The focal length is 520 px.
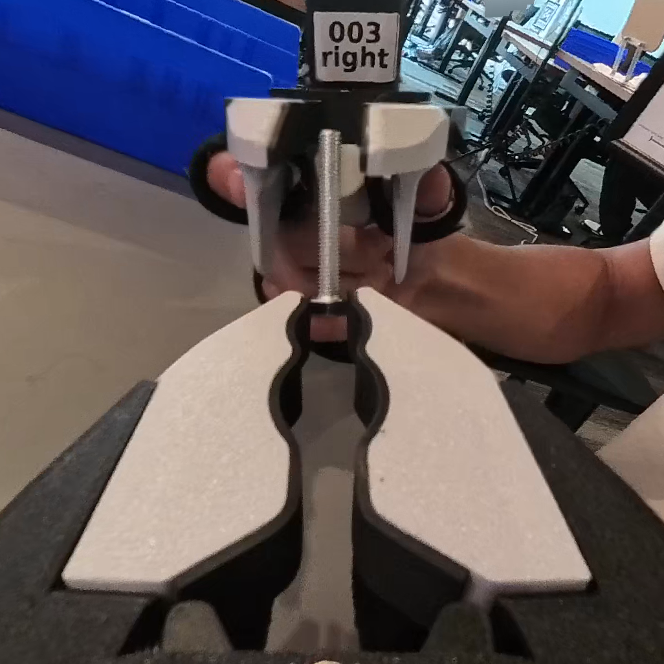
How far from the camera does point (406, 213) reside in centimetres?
16.9

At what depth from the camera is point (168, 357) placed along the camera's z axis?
0.273m

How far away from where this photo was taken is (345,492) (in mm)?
250

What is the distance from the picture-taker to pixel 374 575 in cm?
7.4

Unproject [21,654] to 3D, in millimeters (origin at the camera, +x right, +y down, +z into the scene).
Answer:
(-33, 35, 56)

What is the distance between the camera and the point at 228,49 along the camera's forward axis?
536 millimetres

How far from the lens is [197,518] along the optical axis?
0.230 ft

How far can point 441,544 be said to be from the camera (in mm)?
67

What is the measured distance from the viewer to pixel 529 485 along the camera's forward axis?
2.94 inches

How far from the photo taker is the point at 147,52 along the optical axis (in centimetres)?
35.8
